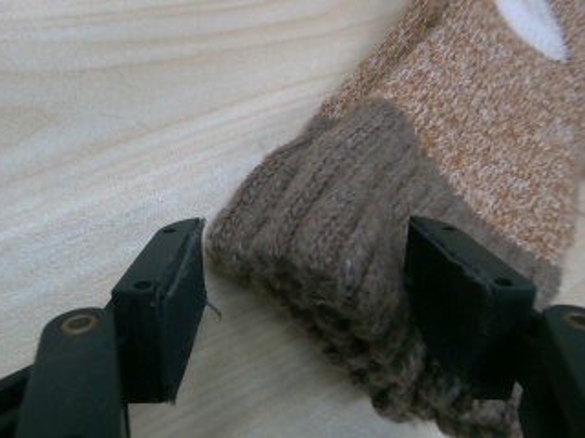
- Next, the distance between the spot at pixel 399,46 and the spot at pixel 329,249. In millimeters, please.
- 115 mm
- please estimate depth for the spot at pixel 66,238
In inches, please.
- 4.3 in
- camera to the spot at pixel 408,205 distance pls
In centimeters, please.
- 11.3 cm
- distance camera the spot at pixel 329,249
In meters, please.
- 0.088 m
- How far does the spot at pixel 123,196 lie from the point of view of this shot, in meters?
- 0.118 m
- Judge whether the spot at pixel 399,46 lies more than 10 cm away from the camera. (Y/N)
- Y
